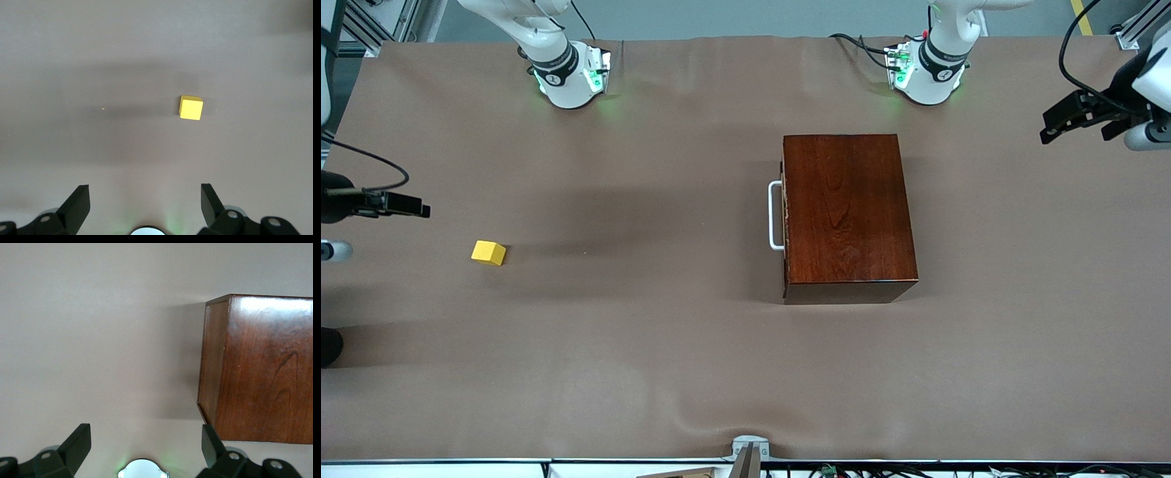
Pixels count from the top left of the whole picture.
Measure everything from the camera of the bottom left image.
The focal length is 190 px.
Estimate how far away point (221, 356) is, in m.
0.43
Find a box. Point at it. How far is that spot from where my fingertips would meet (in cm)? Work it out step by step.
Where the fingertips would meet: at (146, 434), depth ≈ 16.4 cm
Box: at (259, 368), depth ≈ 42.3 cm
Ahead = object depth − fingertip depth = 42.3 − 16.4 = 25.9 cm
Right of the fingertips ≈ 23.8 cm
Down from the fingertips ≈ -5.0 cm
Straight-line distance = √(ahead² + right² + down²) = √(25.9² + 23.8² + (-5.0)²) = 35.5 cm
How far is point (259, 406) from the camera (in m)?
0.44
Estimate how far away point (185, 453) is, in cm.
71.5
